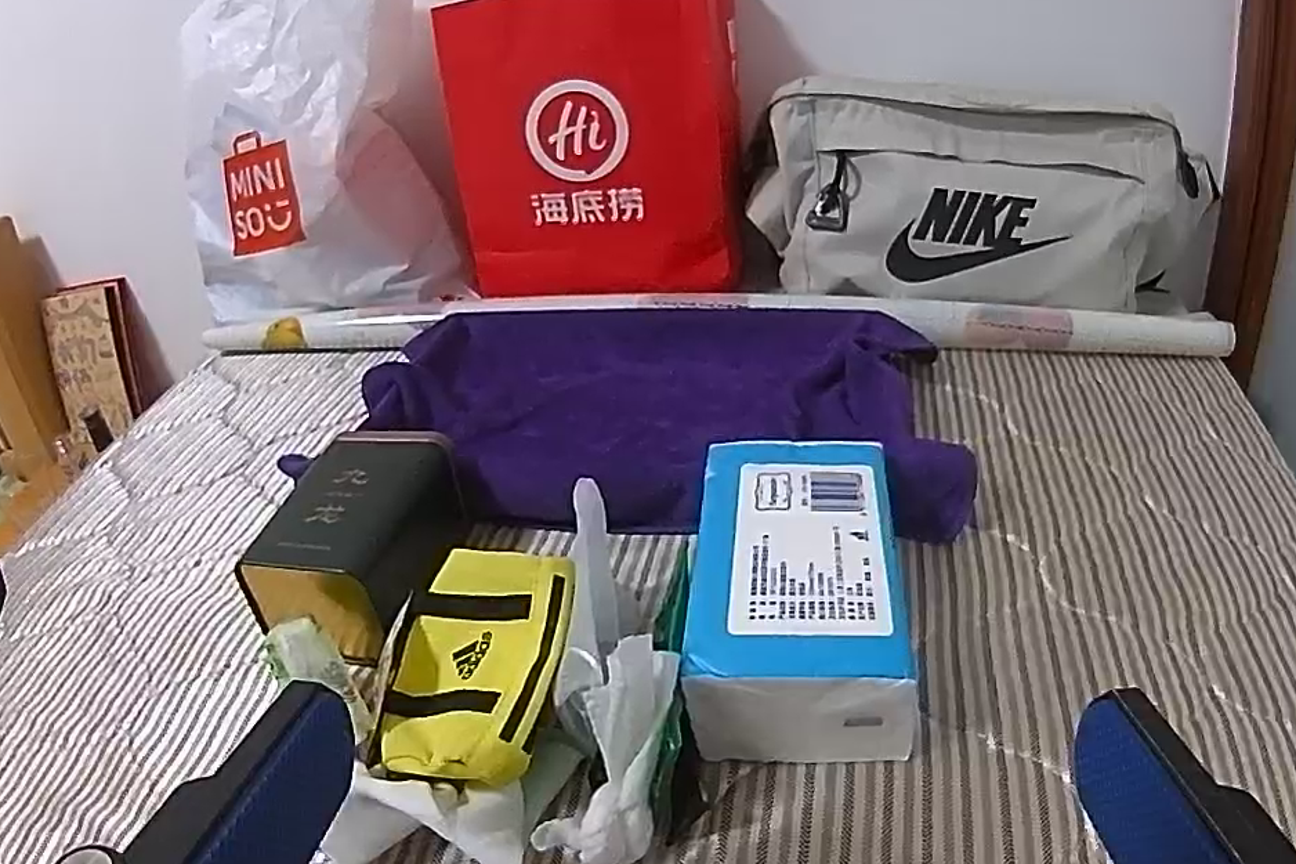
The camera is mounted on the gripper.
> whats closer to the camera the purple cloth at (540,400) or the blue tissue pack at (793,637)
The blue tissue pack.
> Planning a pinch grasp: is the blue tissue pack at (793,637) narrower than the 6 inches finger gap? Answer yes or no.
Yes.
